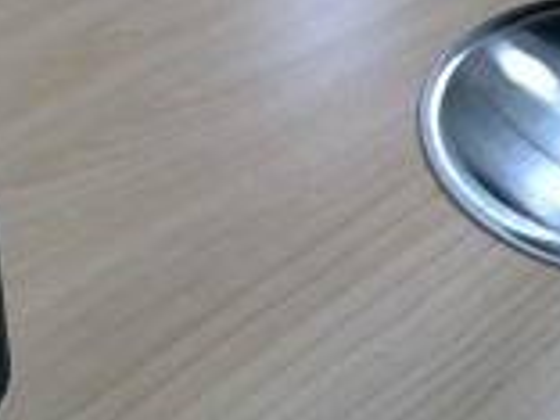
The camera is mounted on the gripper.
Prompt: camera-to-surface at (30, 48) minus camera-to-surface at (253, 317) in cm? Reply in plain English.
Response: By about 11.2 cm.

Prompt: How far away from the viewer does the surface at (472, 1) sit in cm? Reply in plain English.
Response: That's 34.2 cm.

Prompt: From the camera, how far is the surface at (324, 206) in cm? Reply in plain English.
Response: Maybe 27.8 cm.

Prompt: Estimate how far from the lens the surface at (543, 328) is. Answer in cm. Reply in plain English.
Response: Looks like 23.6 cm.

Prompt: What distance is the surface at (497, 30) from the camera at in cm? Reply in plain English.
Response: Depth: 31.5 cm.

Prompt: Can you tell how far the surface at (48, 145) is from the camera in cm? Reply in plain English.
Response: About 31.7 cm from the camera.

Prompt: Find the distance between the surface at (253, 317) and the surface at (497, 30). Answer in cm. Reply in plain English.
Response: roughly 15.8 cm

